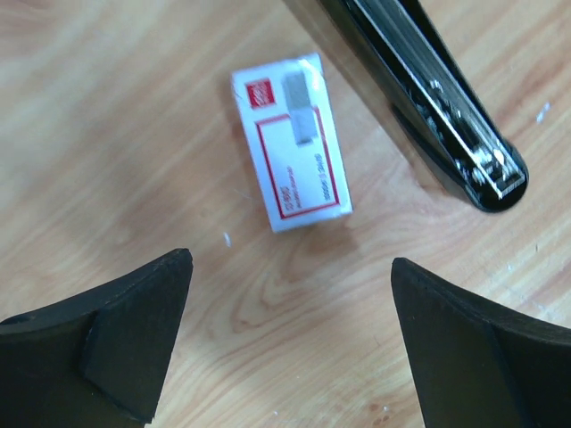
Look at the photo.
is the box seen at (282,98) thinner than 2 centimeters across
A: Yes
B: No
B
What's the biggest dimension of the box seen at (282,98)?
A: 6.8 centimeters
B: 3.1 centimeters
A
